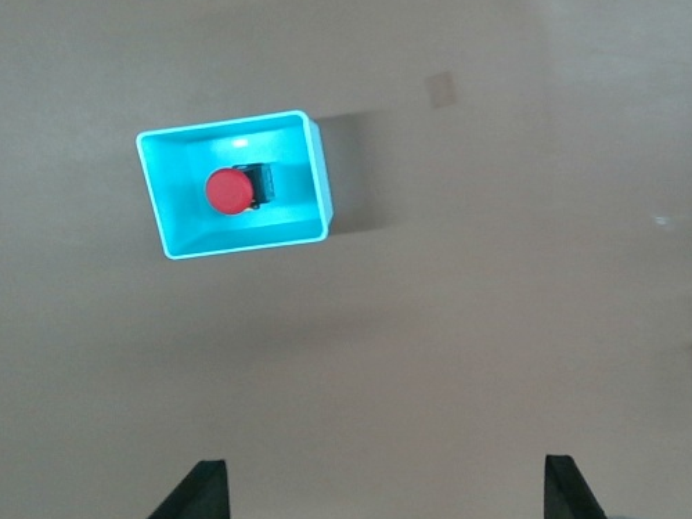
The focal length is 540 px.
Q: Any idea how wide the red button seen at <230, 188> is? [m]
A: ~0.040 m
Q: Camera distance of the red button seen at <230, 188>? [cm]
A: ~43.9 cm
